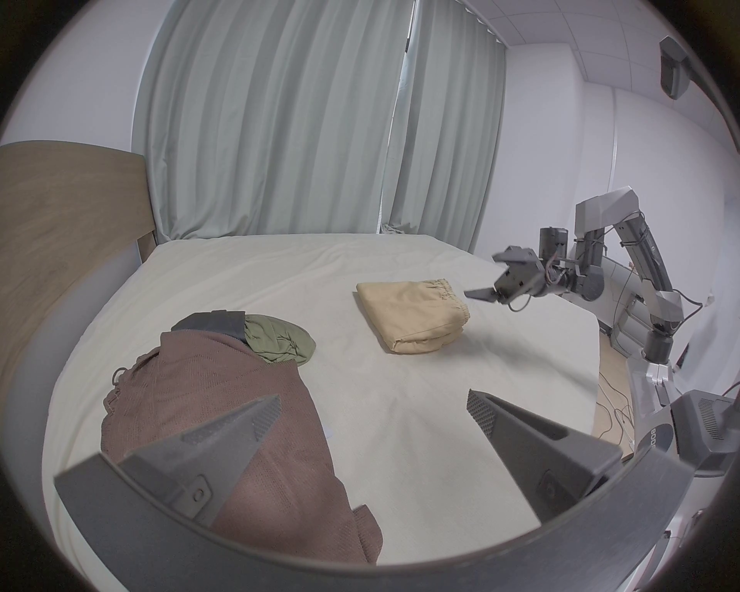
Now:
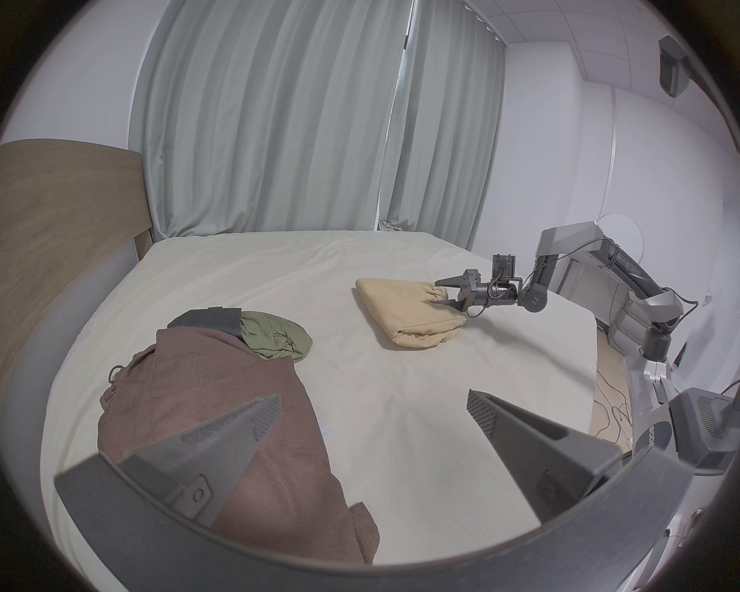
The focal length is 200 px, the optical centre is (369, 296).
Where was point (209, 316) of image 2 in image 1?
[213, 319]
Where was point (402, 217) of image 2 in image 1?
[405, 220]
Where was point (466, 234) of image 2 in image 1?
[468, 236]
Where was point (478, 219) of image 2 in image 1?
[480, 221]
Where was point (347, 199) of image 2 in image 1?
[349, 203]
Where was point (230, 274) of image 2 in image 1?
[234, 277]
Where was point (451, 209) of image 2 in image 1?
[453, 212]
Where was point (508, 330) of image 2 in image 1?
[510, 333]
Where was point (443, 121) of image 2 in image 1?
[445, 124]
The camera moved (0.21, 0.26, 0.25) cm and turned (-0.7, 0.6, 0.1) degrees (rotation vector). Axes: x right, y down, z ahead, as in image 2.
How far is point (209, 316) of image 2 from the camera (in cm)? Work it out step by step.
In image 1: (213, 319)
Lens distortion: too large to triangulate
Depth: about 29.3 cm
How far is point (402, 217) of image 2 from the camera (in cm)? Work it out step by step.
In image 1: (405, 220)
Lens distortion: small
Without the rotation = (405, 220) rotated by (0.7, -0.6, -0.1) degrees = (403, 217)
Parallax in x = 403 - 402 = 1 px, too small to triangulate
Depth: about 155.4 cm
